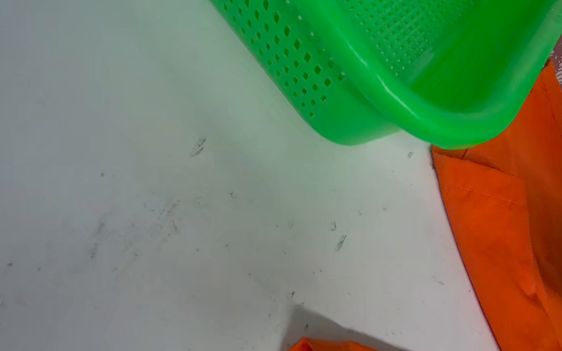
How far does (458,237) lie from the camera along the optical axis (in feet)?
0.761

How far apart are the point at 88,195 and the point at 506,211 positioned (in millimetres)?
277

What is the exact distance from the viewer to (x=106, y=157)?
0.564ft

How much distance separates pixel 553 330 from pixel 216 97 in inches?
11.44

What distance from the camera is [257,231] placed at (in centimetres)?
18.5

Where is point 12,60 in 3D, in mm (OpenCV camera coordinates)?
(-119, -47, 172)

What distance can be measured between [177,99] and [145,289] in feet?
0.311

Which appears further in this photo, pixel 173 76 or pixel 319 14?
pixel 173 76

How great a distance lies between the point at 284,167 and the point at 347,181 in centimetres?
4.5

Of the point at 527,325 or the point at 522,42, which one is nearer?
the point at 522,42

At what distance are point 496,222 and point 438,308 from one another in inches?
3.27

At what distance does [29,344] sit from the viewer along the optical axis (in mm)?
141

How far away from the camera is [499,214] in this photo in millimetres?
233

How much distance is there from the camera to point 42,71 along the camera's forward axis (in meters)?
0.175

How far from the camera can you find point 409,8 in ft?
0.937

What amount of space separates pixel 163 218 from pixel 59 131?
0.189 ft

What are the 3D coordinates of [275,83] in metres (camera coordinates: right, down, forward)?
(-0.002, -0.053, 0.211)

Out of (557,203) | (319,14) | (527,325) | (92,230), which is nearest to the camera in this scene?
(319,14)

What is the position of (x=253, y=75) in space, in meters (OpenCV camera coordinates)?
(-0.015, -0.058, 0.215)

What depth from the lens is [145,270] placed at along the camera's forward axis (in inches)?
6.37

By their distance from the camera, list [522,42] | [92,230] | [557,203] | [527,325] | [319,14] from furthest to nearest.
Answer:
[557,203]
[527,325]
[522,42]
[92,230]
[319,14]

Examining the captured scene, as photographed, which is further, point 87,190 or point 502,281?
point 502,281

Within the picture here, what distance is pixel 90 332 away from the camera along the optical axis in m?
0.148
